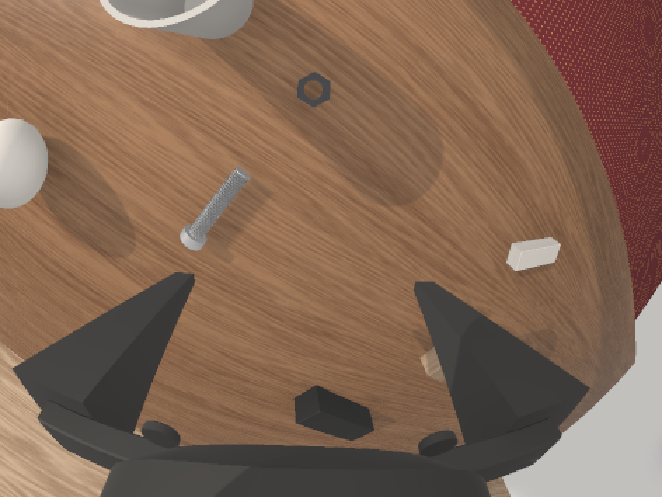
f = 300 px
Prompt: how far is the block near (533, 253) away from the gripper tips
Response: about 0.251 m

Prompt: how far is the block near (333, 414) away from the gripper tips
Response: about 0.253 m

Prompt: how far is the cube near (432, 365) away from the gripper tips
Response: about 0.252 m

Prompt: how far is the surface at (396, 51) away from the gripper tips
Response: about 0.161 m

Prompt: how far is the ball near (10, 163) away from the gripper tips
Response: about 0.202 m

